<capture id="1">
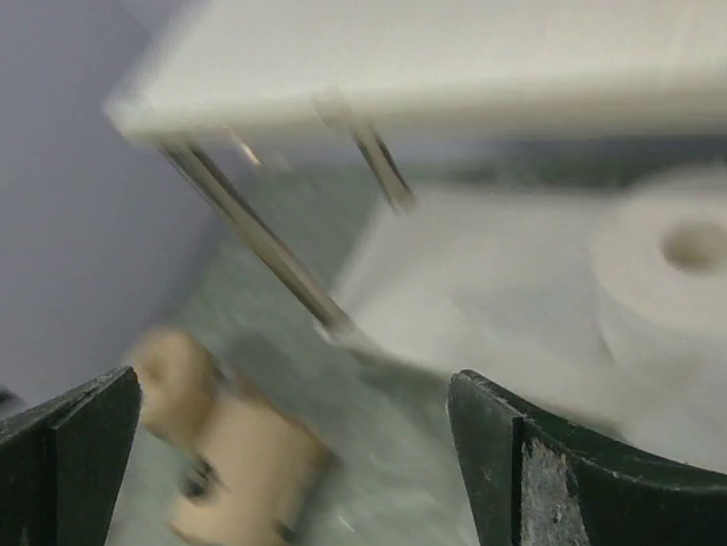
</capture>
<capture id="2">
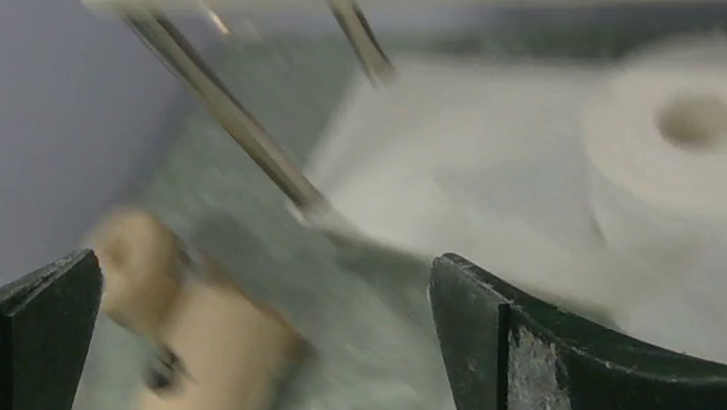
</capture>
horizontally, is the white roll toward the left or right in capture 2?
right
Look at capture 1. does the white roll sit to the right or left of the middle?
right
